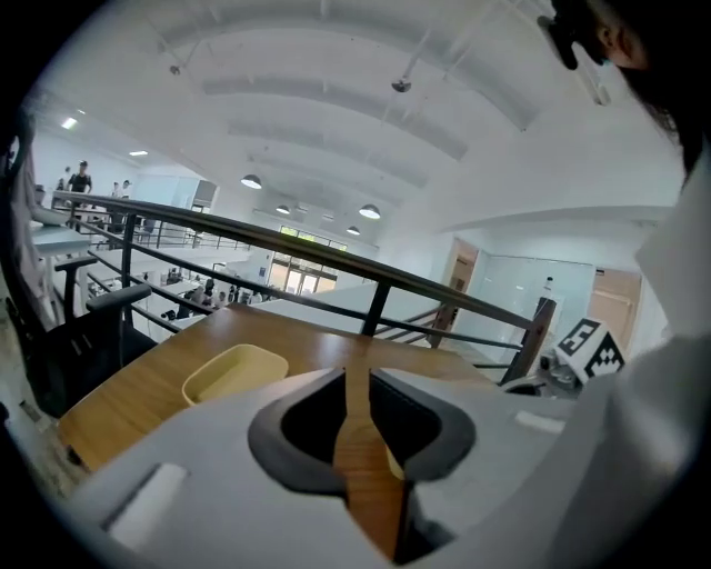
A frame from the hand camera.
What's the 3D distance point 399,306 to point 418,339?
~668 millimeters.
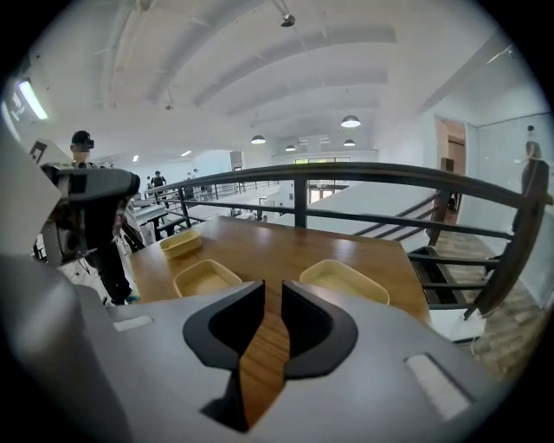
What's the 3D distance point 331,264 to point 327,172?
~374 millimeters.
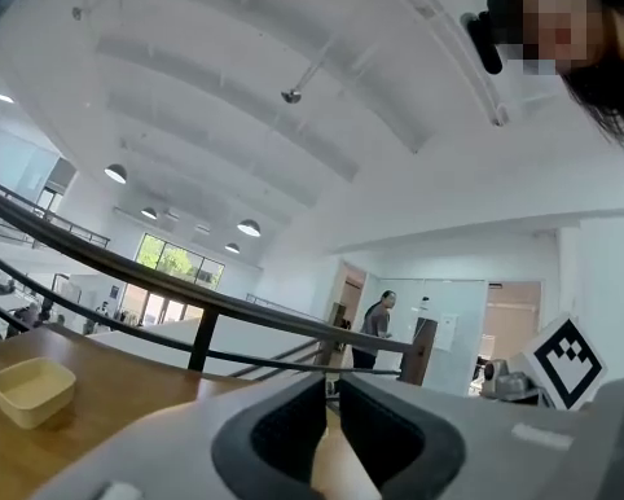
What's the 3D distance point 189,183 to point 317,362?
~5017 millimeters.
